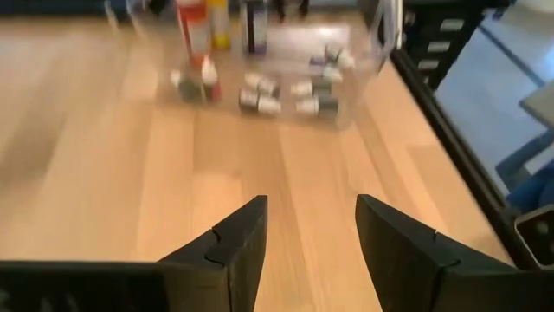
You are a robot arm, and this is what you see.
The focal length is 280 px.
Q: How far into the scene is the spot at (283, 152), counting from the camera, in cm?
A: 30.7 cm
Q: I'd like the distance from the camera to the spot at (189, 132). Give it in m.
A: 0.314 m
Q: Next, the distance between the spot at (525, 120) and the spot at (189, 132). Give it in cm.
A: 171.2 cm
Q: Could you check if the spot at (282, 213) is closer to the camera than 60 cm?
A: yes
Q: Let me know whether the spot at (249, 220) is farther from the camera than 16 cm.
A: no
